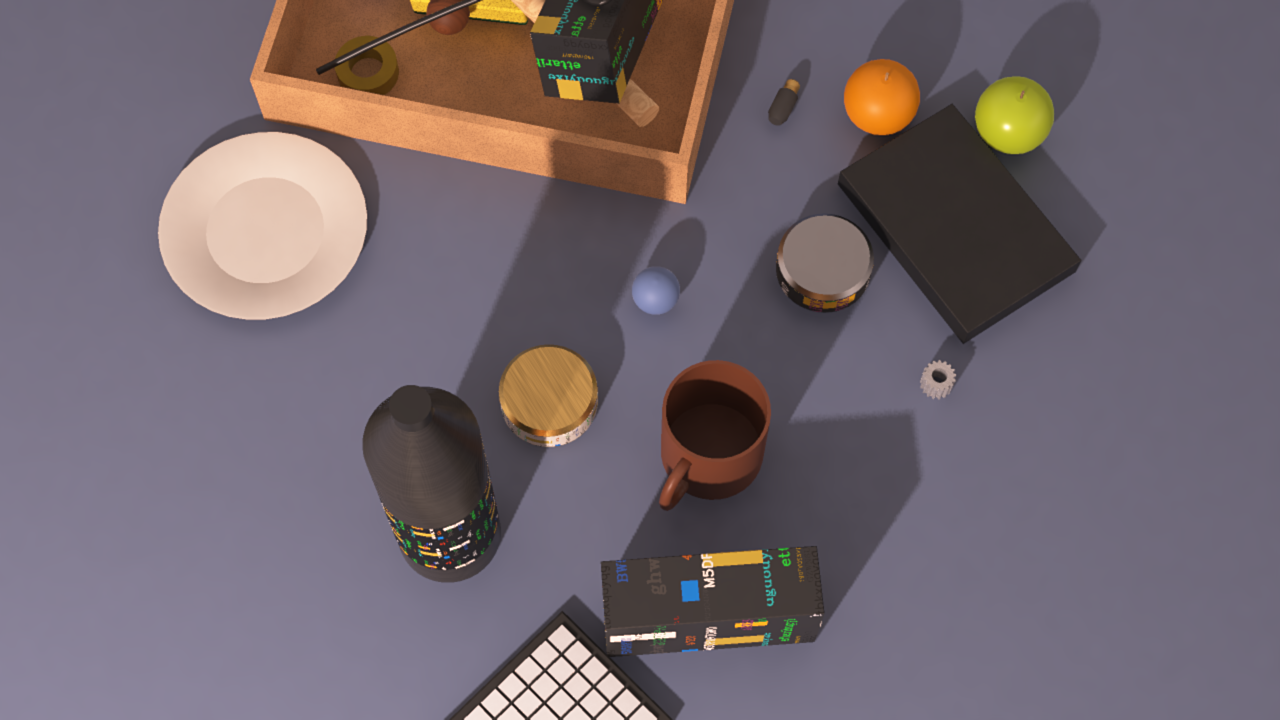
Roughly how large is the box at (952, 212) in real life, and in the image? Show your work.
True size: about 19.4 cm
Edges: (894, 139), (1024, 304)
Size in pixels = sqrt((1024 - 894)^2 + (304 - 139)^2) = 210 px
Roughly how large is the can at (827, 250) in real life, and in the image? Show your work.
True size: about 8.9 cm
Edges: (812, 310), (836, 215)
Size in pixels = sqrt((836 - 812)^2 + (310 - 215)^2) = 98 px
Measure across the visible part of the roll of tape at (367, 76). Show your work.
True size: about 5.3 cm
Edges: (346, 87), (397, 62)
Size in pixels = sqrt((397 - 346)^2 + (87 - 62)^2) = 57 px
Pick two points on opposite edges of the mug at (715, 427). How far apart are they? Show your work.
True size: about 12.1 cm
Edges: (713, 499), (717, 360)
Size in pixels = sqrt((717 - 713)^2 + (499 - 360)^2) = 139 px
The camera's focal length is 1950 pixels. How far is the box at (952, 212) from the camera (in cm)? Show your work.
Distance from the camera = focal length * true size / size in pixels = 1950 * 19.4 / 210 = 180.1 cm
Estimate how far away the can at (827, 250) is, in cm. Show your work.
Distance from the camera = focal length * true size / size in pixels = 1950 * 8.9 / 98 = 177.1 cm
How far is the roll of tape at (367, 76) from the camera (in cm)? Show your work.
Distance from the camera = focal length * true size / size in pixels = 1950 * 5.3 / 57 = 181.3 cm
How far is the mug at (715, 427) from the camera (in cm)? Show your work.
Distance from the camera = focal length * true size / size in pixels = 1950 * 12.1 / 139 = 169.7 cm
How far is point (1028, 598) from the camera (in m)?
1.640
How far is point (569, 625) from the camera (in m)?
1.617
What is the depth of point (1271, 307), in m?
1.740
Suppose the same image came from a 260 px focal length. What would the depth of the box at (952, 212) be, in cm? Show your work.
Distance from the camera = focal length * true size / size in pixels = 260 * 19.4 / 210 = 24.0 cm
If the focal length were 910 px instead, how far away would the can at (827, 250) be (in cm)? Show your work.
Distance from the camera = focal length * true size / size in pixels = 910 * 8.9 / 98 = 82.6 cm
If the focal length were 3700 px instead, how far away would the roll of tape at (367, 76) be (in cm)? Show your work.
Distance from the camera = focal length * true size / size in pixels = 3700 * 5.3 / 57 = 344.0 cm
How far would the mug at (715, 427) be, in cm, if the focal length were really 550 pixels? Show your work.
Distance from the camera = focal length * true size / size in pixels = 550 * 12.1 / 139 = 47.9 cm
